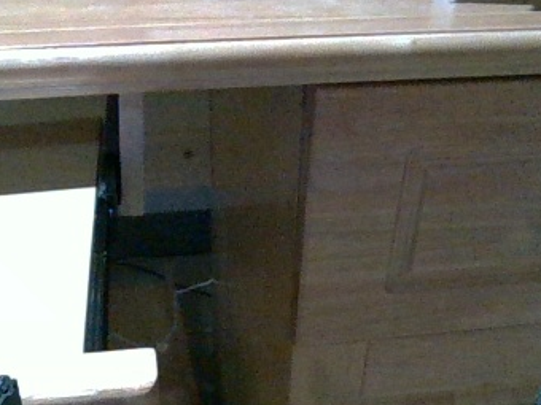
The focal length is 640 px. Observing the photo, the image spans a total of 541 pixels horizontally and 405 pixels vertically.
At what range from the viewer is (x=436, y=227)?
429 millimetres

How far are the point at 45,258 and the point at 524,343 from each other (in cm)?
38.0

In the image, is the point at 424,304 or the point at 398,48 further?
the point at 424,304

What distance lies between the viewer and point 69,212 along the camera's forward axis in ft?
1.056

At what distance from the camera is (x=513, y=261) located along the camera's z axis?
1.495 feet

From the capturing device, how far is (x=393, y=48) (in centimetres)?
35.9

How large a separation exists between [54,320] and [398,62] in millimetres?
231

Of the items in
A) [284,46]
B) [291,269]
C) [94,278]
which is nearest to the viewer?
[94,278]

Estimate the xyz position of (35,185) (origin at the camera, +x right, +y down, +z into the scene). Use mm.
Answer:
(-131, -10, 347)

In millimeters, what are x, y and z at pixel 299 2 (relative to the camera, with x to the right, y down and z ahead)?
(19, -137, 451)

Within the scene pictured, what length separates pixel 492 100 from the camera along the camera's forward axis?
39.1cm

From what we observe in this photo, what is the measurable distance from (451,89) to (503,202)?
0.310ft

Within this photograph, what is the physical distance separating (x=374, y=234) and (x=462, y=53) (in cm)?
12.3

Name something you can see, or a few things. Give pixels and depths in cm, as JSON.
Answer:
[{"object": "drawer", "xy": [508, 229], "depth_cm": 44.1}]

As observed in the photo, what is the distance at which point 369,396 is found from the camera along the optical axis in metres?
0.499

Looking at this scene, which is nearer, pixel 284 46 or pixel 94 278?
pixel 94 278

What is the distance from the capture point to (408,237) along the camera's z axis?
0.429 m

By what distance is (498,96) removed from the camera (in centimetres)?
39.0
